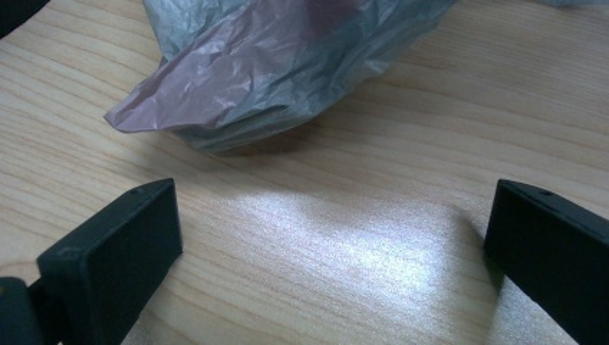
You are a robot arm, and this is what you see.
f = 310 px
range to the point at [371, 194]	10.6 centimeters
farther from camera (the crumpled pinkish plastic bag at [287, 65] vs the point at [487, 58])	the point at [487, 58]
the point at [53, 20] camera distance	14.4 centimeters
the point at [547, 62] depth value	13.2 centimeters
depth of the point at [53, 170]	11.0 centimeters
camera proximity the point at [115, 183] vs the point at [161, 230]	the point at [161, 230]
